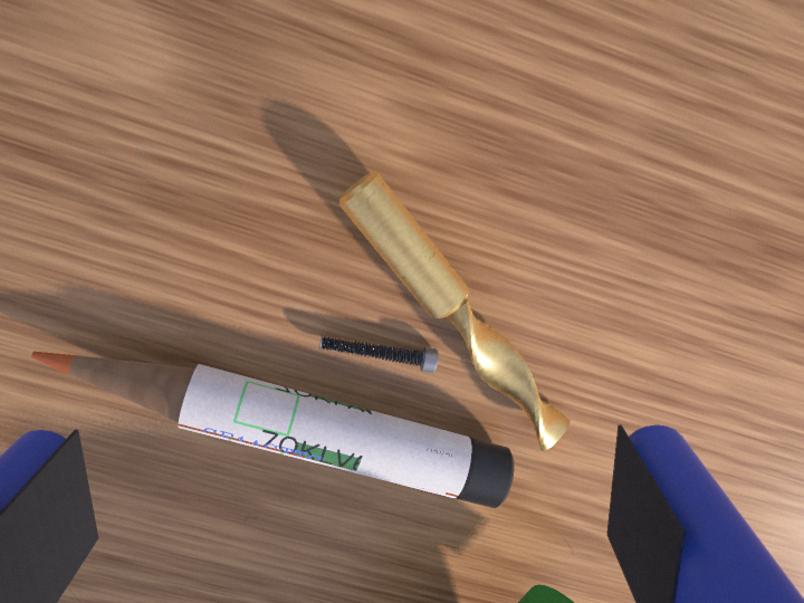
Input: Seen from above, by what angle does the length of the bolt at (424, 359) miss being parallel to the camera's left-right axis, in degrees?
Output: 11 degrees
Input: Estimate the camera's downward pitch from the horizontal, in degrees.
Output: 72 degrees
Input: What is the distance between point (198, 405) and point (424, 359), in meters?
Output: 0.05 metres
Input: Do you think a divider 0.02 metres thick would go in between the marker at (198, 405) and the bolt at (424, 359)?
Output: no
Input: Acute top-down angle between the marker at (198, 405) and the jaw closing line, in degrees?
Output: 19 degrees
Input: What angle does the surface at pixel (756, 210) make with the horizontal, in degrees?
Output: 0 degrees
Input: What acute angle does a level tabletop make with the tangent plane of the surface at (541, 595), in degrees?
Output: 90 degrees
